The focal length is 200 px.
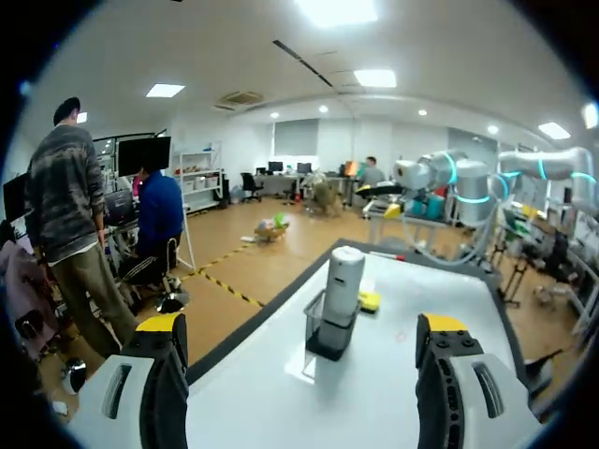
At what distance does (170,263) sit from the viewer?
1228mm

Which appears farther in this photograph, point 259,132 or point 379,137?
point 259,132

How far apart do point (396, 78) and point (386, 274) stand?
3.21 m

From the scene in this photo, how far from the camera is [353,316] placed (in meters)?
0.28

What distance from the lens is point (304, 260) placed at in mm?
2303

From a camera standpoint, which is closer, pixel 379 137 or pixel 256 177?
pixel 379 137

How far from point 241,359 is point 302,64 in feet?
10.31

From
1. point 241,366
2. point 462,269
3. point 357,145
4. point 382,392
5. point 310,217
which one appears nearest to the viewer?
point 382,392

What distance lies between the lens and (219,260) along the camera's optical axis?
221.7cm

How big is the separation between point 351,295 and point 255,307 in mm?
1432

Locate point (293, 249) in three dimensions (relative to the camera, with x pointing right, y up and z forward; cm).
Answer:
(-14.4, -23.0, 259.9)

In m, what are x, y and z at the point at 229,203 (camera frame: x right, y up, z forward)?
(-2.028, 0.772, 5.099)

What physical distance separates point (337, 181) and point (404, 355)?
4.70m

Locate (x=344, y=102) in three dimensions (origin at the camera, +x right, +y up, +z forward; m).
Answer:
(0.865, 2.769, 3.527)

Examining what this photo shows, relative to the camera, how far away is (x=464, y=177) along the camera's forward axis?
0.39 meters

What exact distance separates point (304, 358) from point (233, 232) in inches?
120.77

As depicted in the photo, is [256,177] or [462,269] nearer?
[462,269]

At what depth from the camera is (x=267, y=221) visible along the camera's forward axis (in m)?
2.73

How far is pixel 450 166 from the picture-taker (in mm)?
412

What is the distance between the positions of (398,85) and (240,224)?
149.43 inches

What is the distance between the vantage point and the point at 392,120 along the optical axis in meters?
3.98

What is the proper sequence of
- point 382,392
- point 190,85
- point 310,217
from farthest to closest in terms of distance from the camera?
1. point 310,217
2. point 190,85
3. point 382,392

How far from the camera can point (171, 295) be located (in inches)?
54.92
